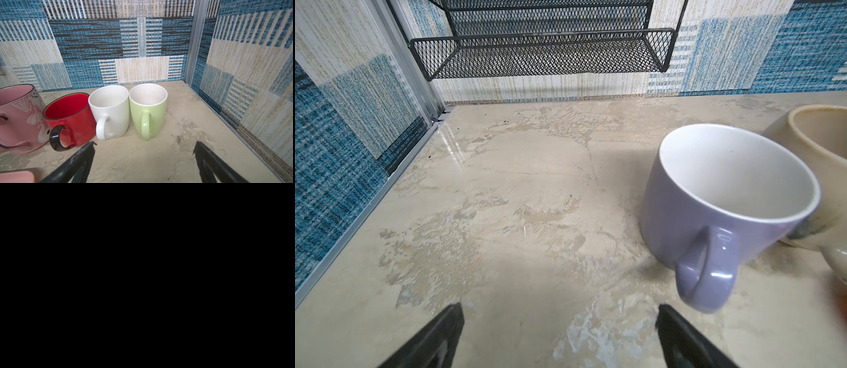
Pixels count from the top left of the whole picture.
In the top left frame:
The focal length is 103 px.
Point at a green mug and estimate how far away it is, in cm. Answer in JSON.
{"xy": [148, 109], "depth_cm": 18.6}
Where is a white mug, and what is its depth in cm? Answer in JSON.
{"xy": [111, 111], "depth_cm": 18.8}
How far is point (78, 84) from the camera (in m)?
0.484
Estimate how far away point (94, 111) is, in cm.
19.1
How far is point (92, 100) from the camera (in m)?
0.214
